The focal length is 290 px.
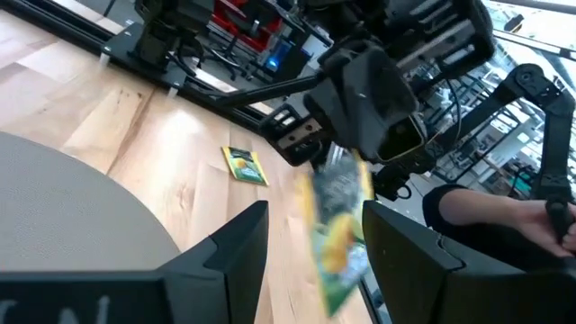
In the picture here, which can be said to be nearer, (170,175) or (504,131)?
(170,175)

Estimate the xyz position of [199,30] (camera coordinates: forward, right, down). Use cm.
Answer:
(46.7, -14.7, -21.6)

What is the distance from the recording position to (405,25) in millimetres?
206

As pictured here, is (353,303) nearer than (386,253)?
No

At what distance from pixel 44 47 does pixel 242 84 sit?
116.30 inches

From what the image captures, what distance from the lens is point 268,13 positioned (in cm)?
328.2

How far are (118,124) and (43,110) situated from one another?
0.07m

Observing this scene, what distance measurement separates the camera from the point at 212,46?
3.32 metres

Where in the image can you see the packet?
(337, 224)

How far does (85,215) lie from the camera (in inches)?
9.67

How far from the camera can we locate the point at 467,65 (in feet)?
0.68

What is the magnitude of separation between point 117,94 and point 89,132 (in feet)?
0.35

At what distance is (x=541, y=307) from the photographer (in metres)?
0.04

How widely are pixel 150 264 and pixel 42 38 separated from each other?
37.7 centimetres

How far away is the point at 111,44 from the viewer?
17.66 inches

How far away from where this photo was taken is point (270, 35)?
3394 millimetres

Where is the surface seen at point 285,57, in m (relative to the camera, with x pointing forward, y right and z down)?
(3.518, -0.057, -1.298)

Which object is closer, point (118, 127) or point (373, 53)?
point (373, 53)
